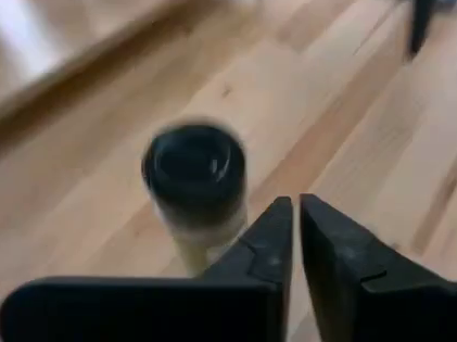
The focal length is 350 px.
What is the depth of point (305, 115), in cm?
32.1
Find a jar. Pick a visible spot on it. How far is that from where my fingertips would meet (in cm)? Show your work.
Where the fingertips would meet: at (291, 210), depth ≈ 11.0 cm
Jar: at (193, 186), depth ≈ 15.4 cm
Forward = object depth - fingertip depth = 15.4 - 11.0 = 4.4 cm
Right of the fingertips ≈ -3.9 cm
Down from the fingertips ≈ -0.3 cm
Distance = √(forward² + right² + down²) = √(4.4² + (-3.9)² + (-0.3)²) = 5.9 cm
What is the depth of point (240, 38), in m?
0.388
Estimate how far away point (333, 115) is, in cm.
32.1
